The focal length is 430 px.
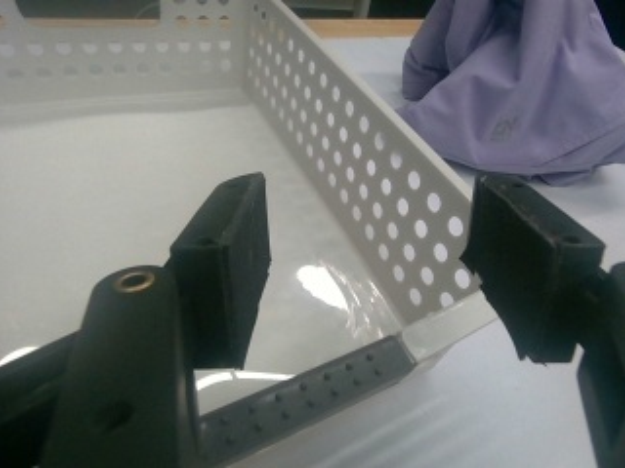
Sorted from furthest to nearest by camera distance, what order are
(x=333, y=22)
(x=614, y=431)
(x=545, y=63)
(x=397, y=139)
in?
(x=333, y=22) → (x=545, y=63) → (x=397, y=139) → (x=614, y=431)

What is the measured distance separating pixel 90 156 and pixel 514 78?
28.0cm

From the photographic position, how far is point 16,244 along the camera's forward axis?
0.223m

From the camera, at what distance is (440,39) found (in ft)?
1.129

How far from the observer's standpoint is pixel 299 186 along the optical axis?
27.9 cm

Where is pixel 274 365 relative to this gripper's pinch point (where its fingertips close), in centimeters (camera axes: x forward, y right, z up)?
(8.6, -3.1, -6.4)

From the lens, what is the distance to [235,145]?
0.991 ft

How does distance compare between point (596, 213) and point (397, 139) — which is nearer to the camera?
point (397, 139)

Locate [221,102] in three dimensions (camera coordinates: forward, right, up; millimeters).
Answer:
(335, -69, 102)

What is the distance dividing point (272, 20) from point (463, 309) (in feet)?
0.778

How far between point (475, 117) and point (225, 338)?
0.272 metres

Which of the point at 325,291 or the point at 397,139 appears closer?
the point at 397,139

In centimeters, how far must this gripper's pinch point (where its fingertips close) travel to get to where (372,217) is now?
11.6

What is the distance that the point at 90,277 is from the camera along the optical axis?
0.705 ft

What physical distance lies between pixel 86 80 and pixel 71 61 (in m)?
0.014

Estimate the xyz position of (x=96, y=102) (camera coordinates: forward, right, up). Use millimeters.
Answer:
(309, -150, 92)

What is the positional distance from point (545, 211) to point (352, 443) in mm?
133

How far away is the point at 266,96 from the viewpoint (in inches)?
12.22

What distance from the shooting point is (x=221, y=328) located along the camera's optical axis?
8.1 cm

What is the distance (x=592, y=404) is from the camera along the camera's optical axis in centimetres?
6.8

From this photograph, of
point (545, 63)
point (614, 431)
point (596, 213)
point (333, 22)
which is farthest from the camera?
point (333, 22)

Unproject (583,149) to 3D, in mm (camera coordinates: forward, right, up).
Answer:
(297, 201, 63)

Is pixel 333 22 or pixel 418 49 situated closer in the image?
pixel 418 49

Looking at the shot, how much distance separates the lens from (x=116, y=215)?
244 mm

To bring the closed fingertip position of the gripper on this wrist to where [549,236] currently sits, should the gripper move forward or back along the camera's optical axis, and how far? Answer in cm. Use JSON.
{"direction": "back", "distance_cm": 3.1}

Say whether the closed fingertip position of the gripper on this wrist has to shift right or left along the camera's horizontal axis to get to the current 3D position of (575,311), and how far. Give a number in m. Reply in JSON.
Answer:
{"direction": "right", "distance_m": 0.036}

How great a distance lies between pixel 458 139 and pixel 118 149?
0.231m
